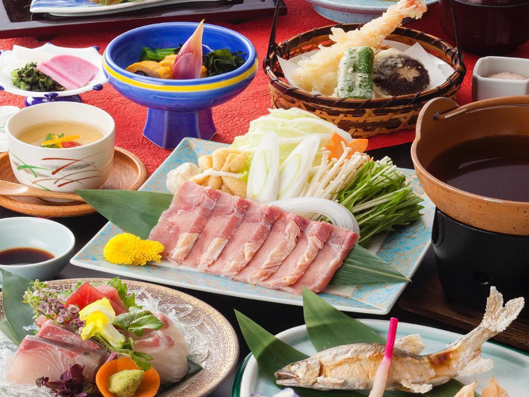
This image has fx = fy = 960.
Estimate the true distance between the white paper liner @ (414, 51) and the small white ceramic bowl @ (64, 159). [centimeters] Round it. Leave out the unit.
40

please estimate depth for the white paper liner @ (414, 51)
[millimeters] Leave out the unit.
989

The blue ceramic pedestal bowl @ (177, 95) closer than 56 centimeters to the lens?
no

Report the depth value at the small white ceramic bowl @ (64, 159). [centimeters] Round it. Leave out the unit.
77

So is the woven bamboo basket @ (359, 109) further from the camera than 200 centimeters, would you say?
no

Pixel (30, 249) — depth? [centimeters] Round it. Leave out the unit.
72

